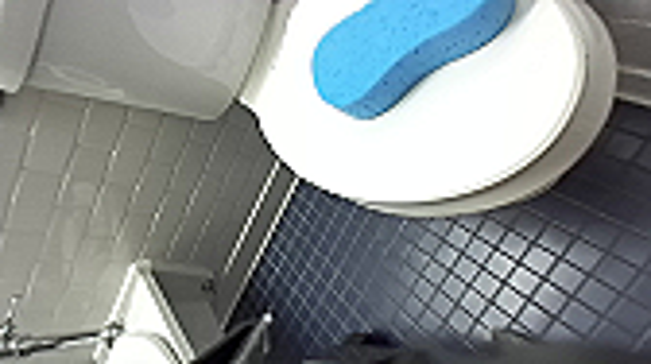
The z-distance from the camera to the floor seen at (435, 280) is 79.8 cm.
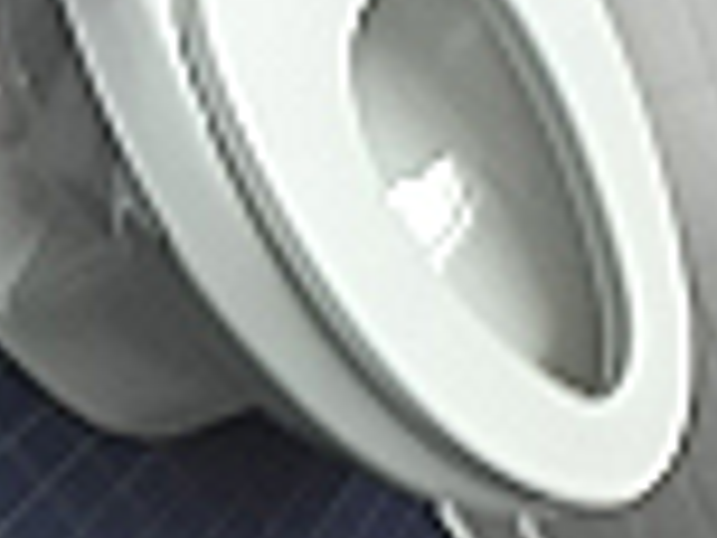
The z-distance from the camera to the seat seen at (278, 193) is 36.9 cm.
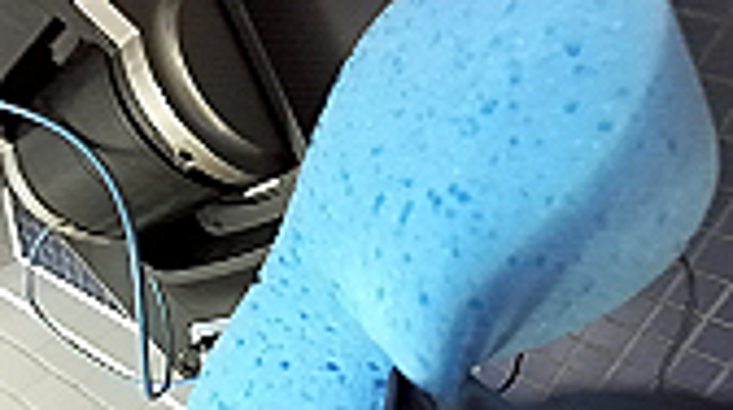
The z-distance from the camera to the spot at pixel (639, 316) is 49.9 cm.
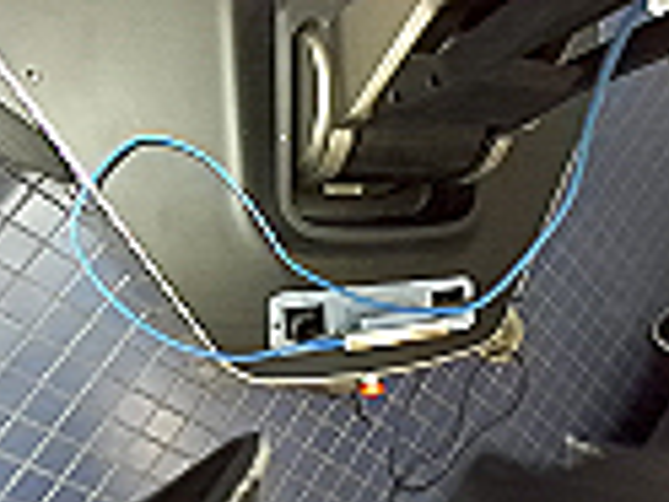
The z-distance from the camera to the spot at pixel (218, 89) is 39.6 cm.
